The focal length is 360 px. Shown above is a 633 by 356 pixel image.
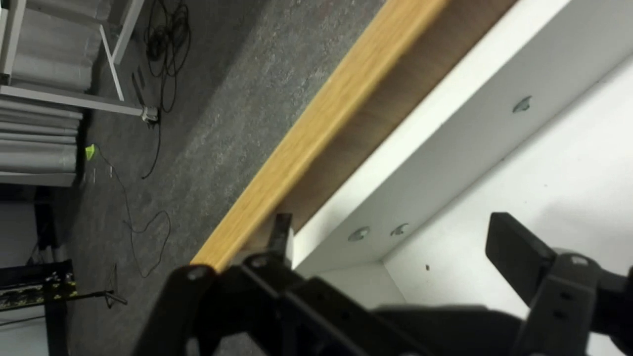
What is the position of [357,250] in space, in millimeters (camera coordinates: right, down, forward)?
(22, 41, 205)

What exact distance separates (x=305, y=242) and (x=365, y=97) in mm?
81

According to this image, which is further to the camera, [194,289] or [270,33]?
[270,33]

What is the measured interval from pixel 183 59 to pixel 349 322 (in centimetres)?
214.9

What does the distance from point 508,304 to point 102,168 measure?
317.4 cm

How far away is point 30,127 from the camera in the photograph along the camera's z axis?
259.3cm

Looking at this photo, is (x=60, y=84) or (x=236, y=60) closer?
(x=236, y=60)

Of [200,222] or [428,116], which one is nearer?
[428,116]

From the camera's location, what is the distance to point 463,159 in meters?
0.17

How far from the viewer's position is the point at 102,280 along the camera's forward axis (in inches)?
107.49

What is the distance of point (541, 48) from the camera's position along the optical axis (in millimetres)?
123

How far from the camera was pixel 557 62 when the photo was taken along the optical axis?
0.14 meters

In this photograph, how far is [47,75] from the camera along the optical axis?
8.187 feet

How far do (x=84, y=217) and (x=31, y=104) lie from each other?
105.8 centimetres

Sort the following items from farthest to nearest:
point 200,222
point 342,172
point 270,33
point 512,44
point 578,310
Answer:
point 200,222 → point 270,33 → point 342,172 → point 512,44 → point 578,310

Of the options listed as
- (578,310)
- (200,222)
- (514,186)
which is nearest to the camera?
(578,310)

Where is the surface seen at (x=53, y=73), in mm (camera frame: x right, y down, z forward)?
(-1828, -725, 2515)

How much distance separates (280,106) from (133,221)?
152.1 centimetres

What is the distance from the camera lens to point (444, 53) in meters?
0.12

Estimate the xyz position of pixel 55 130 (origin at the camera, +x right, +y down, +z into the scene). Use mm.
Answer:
(-1955, -357, 2709)

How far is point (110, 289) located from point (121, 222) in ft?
1.67

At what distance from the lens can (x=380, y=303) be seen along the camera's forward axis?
0.22m

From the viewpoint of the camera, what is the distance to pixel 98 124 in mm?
2934
